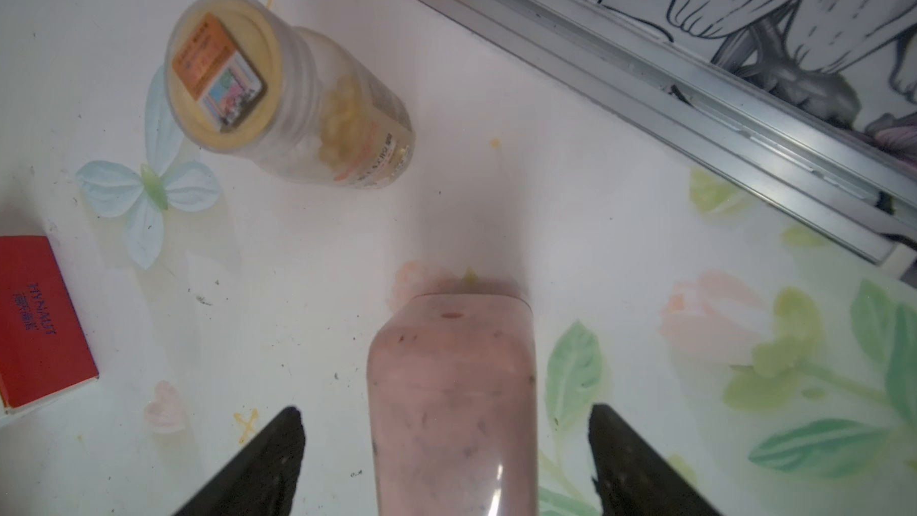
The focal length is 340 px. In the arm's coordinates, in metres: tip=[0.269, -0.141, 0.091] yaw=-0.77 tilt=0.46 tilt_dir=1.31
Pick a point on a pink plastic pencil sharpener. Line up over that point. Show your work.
Pink plastic pencil sharpener: pixel (451, 382)
Where the gripper would land: (450, 410)
Gap right in the image ≈ 0.001 m
Gap up in the image ≈ 0.008 m
Image right, in the arm's axes = (cos(yaw), sin(yaw)) = (cos(-0.77), sin(-0.77)) = (0.718, -0.696)
Image up, in the arm's axes = (-sin(yaw), cos(yaw)) = (0.696, 0.718)
Move = gap right × image right + gap up × image up = 0.001 × (0.718, -0.696) + 0.008 × (0.696, 0.718) = (0.006, 0.005) m
Target = tip + move = (0.269, -0.141) + (0.006, 0.005) = (0.275, -0.136) m
Length of the move = √(0.006² + 0.005²) = 0.008 m
Lined up before the move (within 0.02 m)? 0.008 < 0.02, so yes
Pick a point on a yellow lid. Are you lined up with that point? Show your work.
Yellow lid: pixel (283, 93)
Where the gripper would land: (450, 410)
Gap right in the image ≈ -0.043 m
Gap up in the image ≈ 0.083 m
Image right, in the arm's axes = (cos(yaw), sin(yaw)) = (cos(-0.77), sin(-0.77)) = (0.718, -0.696)
Image up, in the arm's axes = (-sin(yaw), cos(yaw)) = (0.696, 0.718)
Move = gap right × image right + gap up × image up = -0.043 × (0.718, -0.696) + 0.083 × (0.696, 0.718) = (0.027, 0.090) m
Target = tip + move = (0.269, -0.141) + (0.027, 0.090) = (0.296, -0.051) m
Length of the move = √(0.027² + 0.090²) = 0.094 m
Lined up (within 0.02 m)? 0.094 ≥ 0.02, so no
